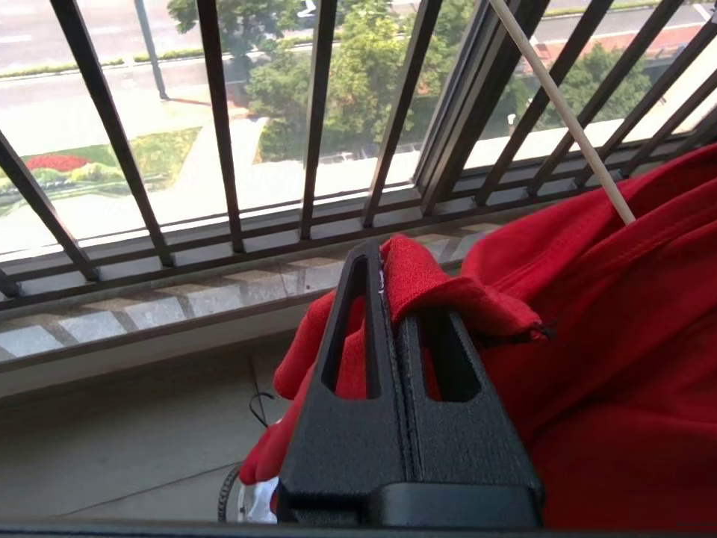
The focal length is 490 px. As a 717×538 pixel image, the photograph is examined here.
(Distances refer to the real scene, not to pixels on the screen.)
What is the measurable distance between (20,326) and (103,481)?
39.2 centimetres

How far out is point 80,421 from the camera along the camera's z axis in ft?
3.548

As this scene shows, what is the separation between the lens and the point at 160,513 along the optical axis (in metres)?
1.021

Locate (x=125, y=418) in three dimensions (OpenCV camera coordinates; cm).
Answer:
(-53.7, 34.6, 109.6)

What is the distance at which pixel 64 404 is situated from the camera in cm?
109.3

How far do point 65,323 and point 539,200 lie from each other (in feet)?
3.410

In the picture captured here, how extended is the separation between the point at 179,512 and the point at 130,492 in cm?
11.7

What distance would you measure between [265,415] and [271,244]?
0.422 meters

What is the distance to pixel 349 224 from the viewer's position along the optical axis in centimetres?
101.4

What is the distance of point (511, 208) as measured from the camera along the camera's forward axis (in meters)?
1.136

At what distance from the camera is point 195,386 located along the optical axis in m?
1.144

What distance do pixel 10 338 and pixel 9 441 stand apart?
0.333 meters

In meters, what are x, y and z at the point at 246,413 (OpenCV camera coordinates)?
(-0.263, 0.339, 1.127)

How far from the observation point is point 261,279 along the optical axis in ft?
3.264

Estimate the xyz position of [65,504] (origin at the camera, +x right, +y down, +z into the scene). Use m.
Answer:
(-0.627, 0.504, 1.003)

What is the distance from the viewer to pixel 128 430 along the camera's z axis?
1.086 meters

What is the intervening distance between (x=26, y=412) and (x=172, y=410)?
0.325 m

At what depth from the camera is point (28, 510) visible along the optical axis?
98.9cm
